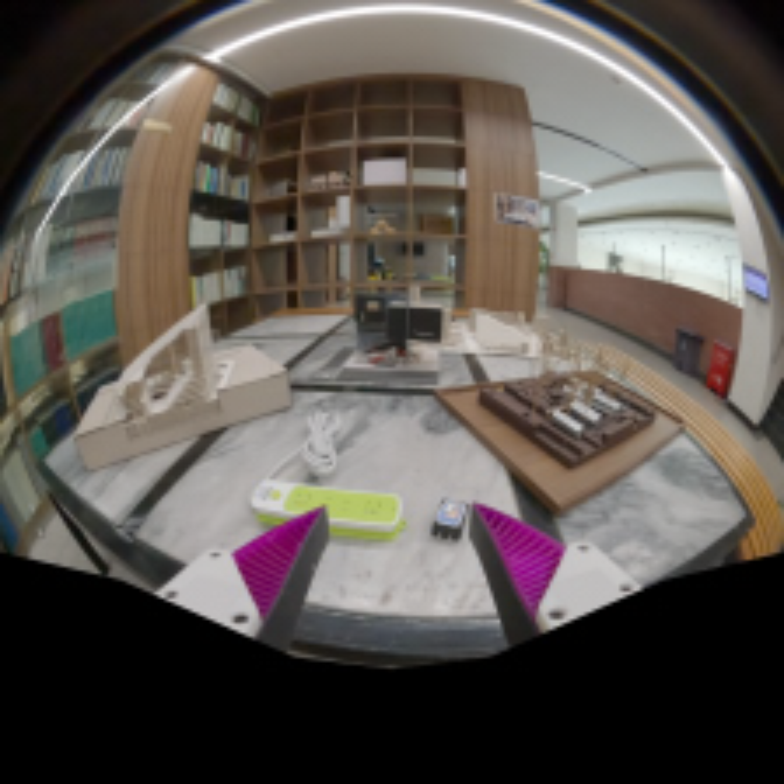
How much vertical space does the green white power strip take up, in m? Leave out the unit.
0.03
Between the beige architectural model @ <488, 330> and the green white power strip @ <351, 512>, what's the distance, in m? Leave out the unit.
1.07
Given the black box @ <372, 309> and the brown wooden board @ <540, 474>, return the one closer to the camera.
brown wooden board
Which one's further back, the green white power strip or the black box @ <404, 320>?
black box
